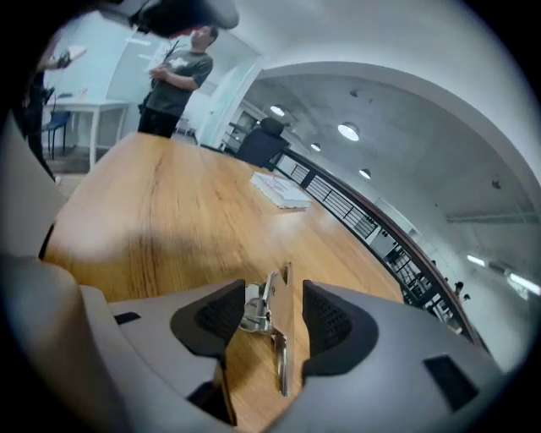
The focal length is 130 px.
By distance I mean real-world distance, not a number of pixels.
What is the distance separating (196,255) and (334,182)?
104.0cm

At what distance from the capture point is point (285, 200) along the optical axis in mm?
414

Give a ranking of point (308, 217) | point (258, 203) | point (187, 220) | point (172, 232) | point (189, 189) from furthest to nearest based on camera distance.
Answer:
point (308, 217)
point (258, 203)
point (189, 189)
point (187, 220)
point (172, 232)

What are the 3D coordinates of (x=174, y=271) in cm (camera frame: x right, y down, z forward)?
(-11.6, 6.3, 12.4)

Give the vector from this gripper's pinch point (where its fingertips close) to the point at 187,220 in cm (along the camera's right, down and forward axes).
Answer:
(-13.5, -5.1, 8.3)

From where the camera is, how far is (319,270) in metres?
0.264

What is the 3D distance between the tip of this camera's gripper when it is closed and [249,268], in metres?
0.086

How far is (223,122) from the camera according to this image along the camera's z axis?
2.224 metres

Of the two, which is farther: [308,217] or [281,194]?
[308,217]

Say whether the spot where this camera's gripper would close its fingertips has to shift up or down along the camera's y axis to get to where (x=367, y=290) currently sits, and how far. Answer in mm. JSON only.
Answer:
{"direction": "down", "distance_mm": 155}

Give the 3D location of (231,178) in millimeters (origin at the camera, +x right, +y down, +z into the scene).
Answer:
(-141, -134, 408)

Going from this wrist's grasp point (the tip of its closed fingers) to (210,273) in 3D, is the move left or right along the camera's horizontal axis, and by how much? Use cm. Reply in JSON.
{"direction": "left", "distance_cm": 7.4}

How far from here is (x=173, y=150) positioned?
35.4 cm

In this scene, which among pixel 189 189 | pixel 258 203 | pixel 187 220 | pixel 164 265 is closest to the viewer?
pixel 164 265

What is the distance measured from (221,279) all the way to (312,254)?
22.2 cm

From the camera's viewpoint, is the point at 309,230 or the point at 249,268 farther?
the point at 309,230

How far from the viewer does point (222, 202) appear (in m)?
0.279

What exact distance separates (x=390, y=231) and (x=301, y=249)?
2.604 feet

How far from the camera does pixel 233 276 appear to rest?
16.2 centimetres

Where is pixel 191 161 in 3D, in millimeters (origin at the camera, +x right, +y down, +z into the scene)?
(-265, -185, 356)

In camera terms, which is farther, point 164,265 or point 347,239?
point 347,239

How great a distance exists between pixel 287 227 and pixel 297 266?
123 mm

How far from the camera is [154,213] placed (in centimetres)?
16.1

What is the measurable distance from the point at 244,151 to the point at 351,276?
1443mm

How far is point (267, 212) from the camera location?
35.0 centimetres

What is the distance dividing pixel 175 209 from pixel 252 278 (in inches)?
6.85

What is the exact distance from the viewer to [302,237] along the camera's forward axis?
34.1 cm
